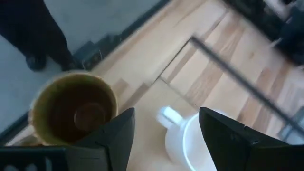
### Could you work out the full three-part move from my fingertips to the white mug at pixel 193,139?
To touch the white mug at pixel 193,139, the robot must shift its gripper 0.041 meters right, 0.078 meters down and 0.064 meters forward.

